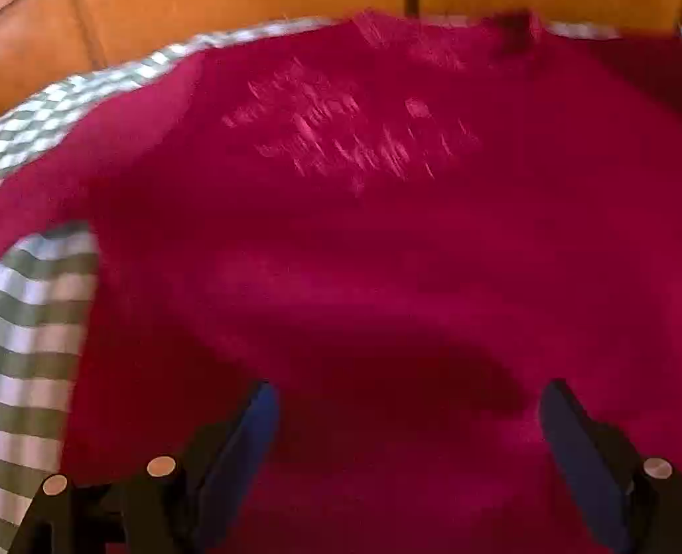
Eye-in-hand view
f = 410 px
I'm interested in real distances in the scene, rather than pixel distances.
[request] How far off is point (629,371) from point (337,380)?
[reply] 10.6cm
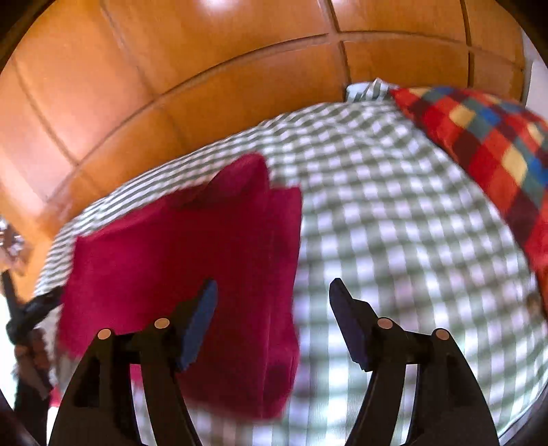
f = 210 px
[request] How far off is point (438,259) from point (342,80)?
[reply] 38.4cm
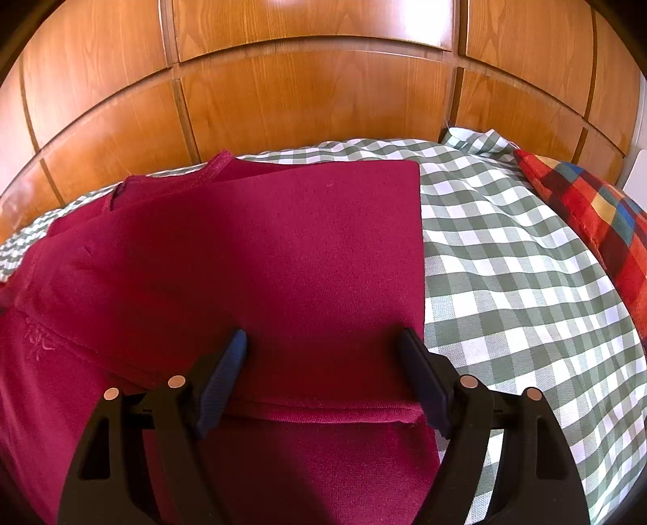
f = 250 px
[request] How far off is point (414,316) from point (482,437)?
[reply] 7.1cm
